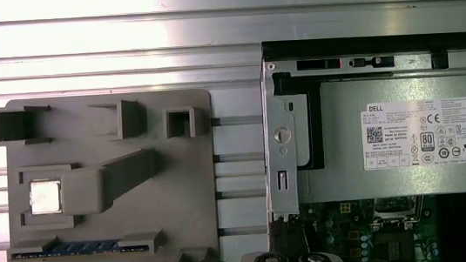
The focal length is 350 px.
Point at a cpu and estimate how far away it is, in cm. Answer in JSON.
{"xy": [45, 197], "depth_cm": 35.1}
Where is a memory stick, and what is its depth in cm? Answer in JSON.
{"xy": [76, 247], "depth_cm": 34.8}
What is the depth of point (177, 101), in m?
0.372
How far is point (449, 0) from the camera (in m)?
0.388
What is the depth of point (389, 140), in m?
0.220
